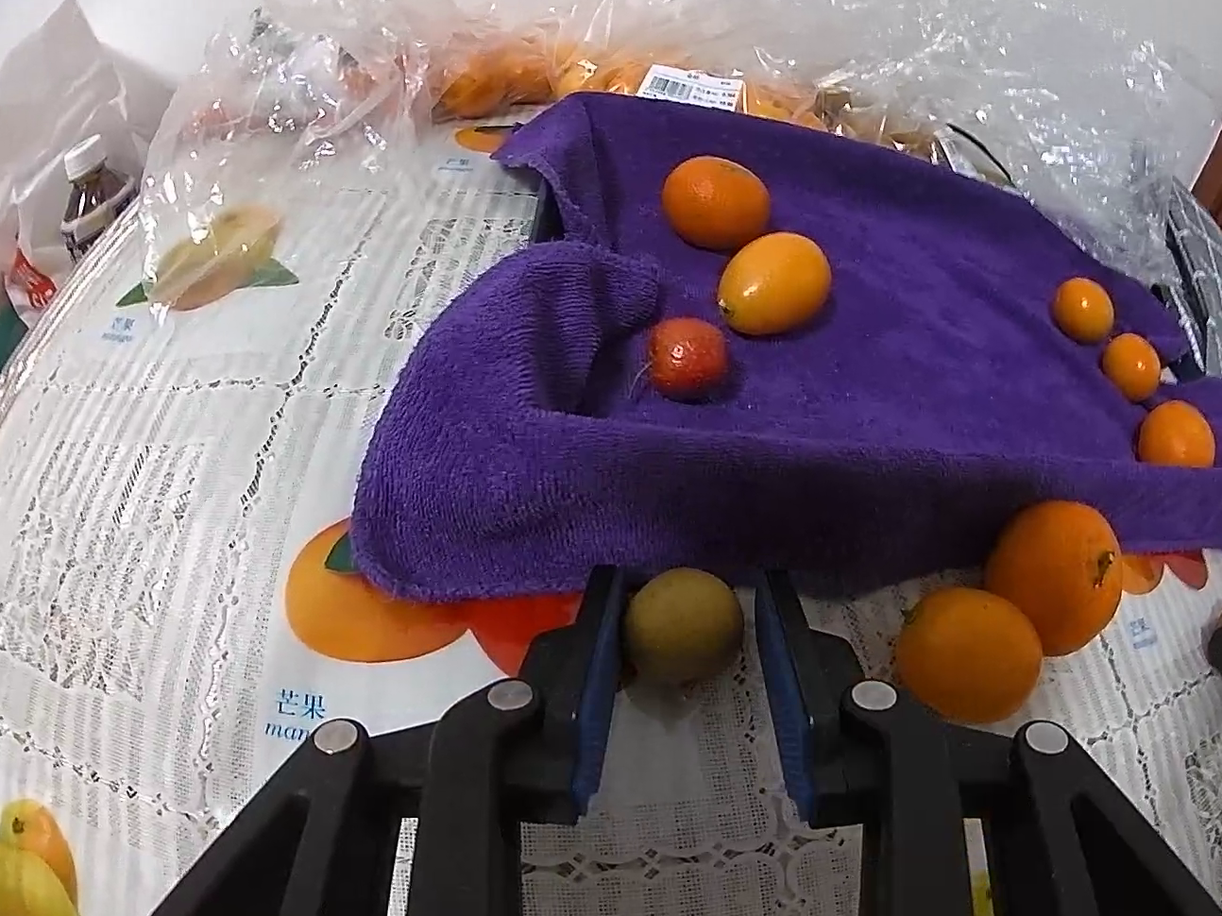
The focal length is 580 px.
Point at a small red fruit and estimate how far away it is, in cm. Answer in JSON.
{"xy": [686, 351], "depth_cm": 15.0}
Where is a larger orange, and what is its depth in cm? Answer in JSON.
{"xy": [1053, 565], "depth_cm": 11.9}
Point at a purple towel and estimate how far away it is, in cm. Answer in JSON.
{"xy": [942, 258], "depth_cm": 26.4}
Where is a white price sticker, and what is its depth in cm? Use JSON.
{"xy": [664, 83], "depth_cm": 29.3}
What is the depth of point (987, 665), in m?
0.11
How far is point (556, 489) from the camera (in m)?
0.11
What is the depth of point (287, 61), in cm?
17.9
